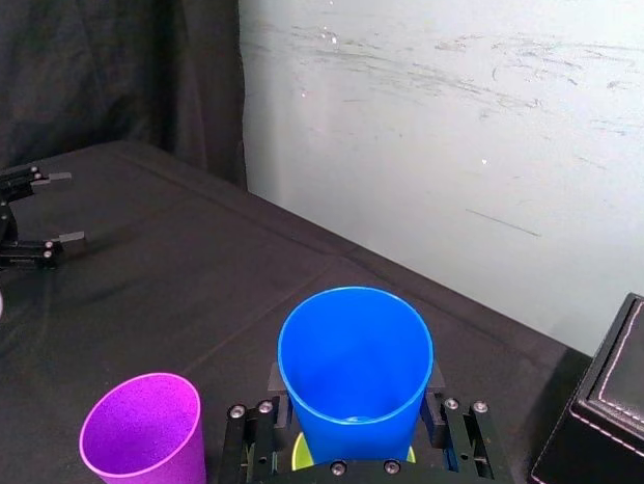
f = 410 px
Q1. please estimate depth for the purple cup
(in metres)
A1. Roughly 0.270 m.

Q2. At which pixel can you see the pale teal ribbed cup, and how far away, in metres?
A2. No pale teal ribbed cup visible.

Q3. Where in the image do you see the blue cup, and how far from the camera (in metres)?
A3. (356, 370), 0.197 m

